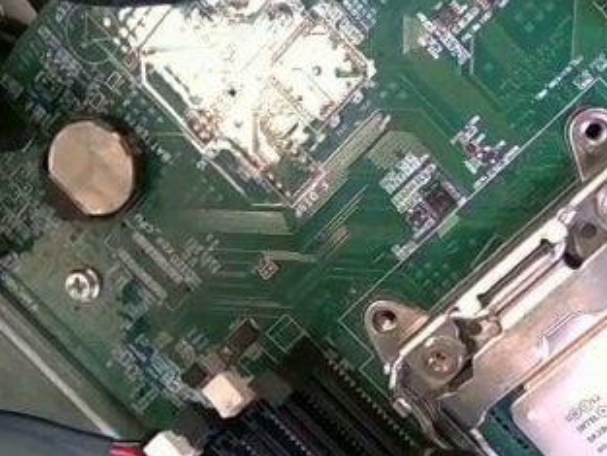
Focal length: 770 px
Distance (the spot at pixel <99, 206>, the coin battery seen at <92, 165>): 0.9 cm.
distance between the spot at pixel <192, 68> and the spot at pixel <55, 359>: 7.5 cm.
depth reading for the spot at pixel <454, 433>: 15.5 cm.
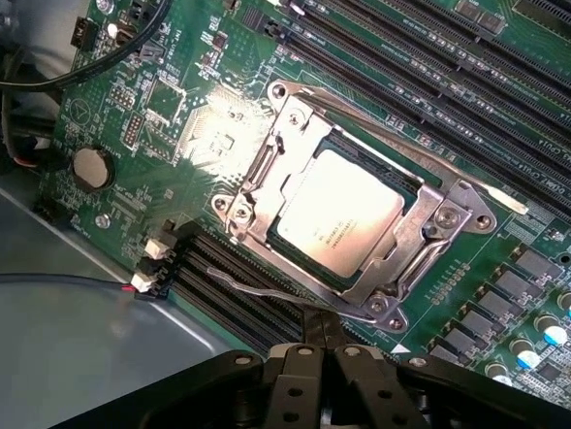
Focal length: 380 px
Distance (the retention levers seen at <263, 290>, the cpu seen at <339, 214>): 5.3 cm.
distance between the spot at pixel <456, 273> and the spot at pixel <81, 95>: 18.8 cm.
depth reading for the retention levers seen at <263, 290>: 17.6 cm.
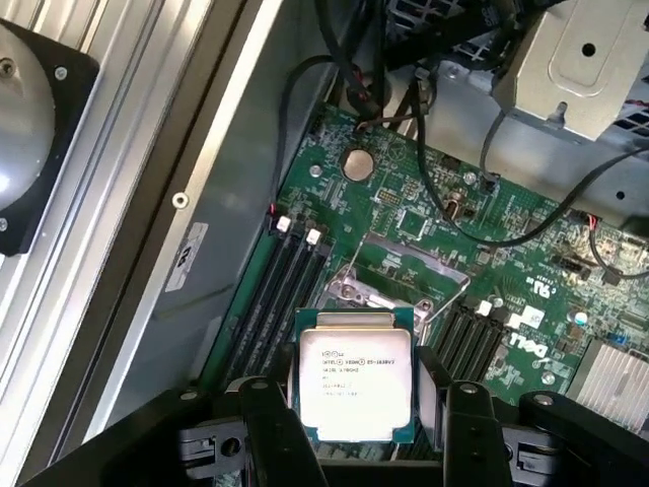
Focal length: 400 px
Distance (the spot at pixel <450, 395>, the spot at pixel <529, 429>): 1.9 cm.
distance between the cpu seen at <353, 383> and the spot at pixel <362, 321>: 2.2 cm.
depth reading for the cpu seen at <353, 383>: 13.8 cm.
